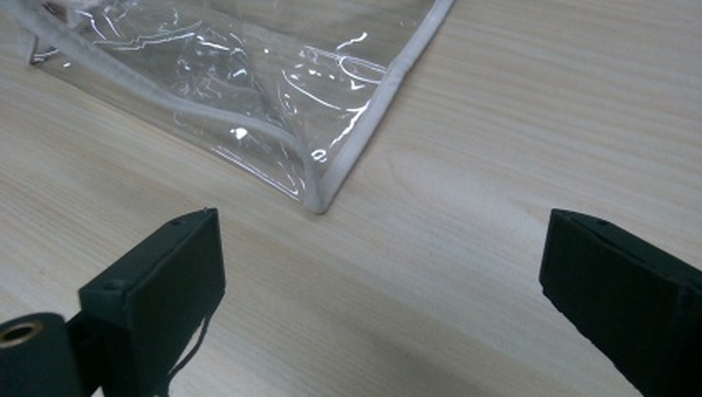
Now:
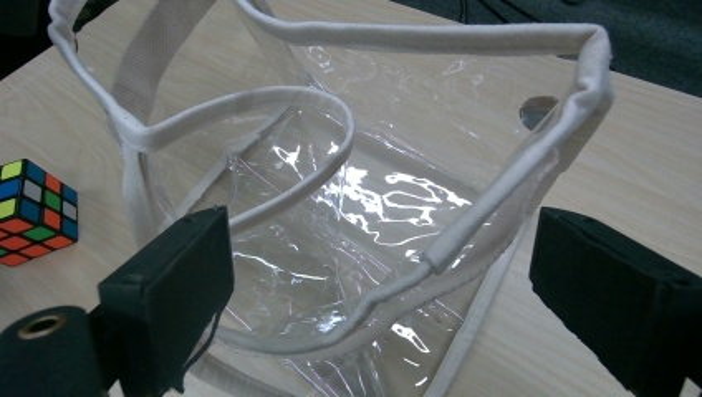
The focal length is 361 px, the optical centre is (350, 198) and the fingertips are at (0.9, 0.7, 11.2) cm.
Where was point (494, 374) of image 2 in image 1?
[426, 120]
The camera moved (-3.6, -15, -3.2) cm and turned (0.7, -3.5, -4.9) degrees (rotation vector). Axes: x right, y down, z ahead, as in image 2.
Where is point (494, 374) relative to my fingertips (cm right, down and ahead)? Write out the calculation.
Same point in image 1: (426, 120)
Lens distortion: small
Without the rotation = (426, 120) rotated by (-0.7, 3.5, 4.9) degrees = (455, 131)
Disparity in y = 131 - 374 = -243 px
Pixels from centre = 131 - 198 = -67 px
Depth = (focal length * move down - pixels from centre * move ahead) / disparity = (361 * (-15) - (-67) * (-3.2)) / (-243) = (-5415 - 214.4) / (-243) = -5629.4 / (-243) = 23.2 cm
Right of the camera ≈ 9.3 cm
Down from the camera ≈ 11.5 cm
Offset = (right, down, depth) - fingertips = (9.3, 11.5, 23.2) - (0.9, 0.7, 11.2) = (8.4, 10.8, 12.0) cm
Between the fingers? no
